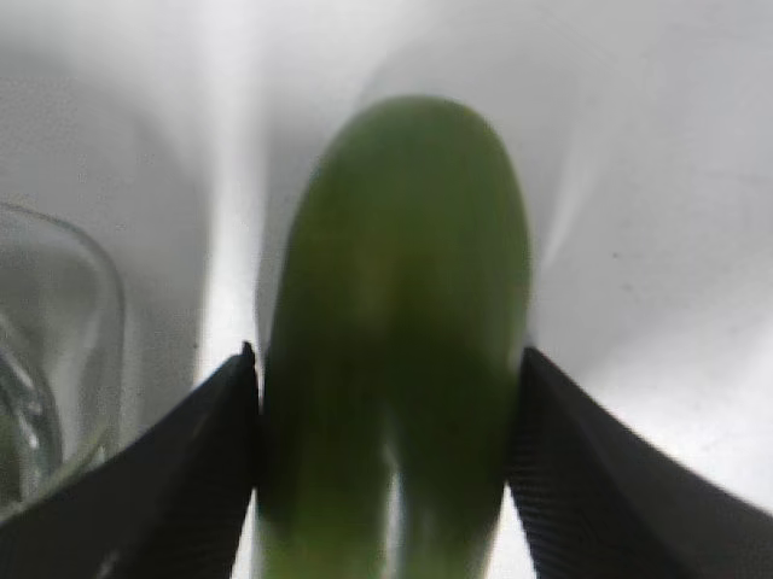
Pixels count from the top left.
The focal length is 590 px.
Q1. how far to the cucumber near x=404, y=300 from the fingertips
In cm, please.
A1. approximately 3.4cm

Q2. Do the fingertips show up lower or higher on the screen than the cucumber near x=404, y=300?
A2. lower

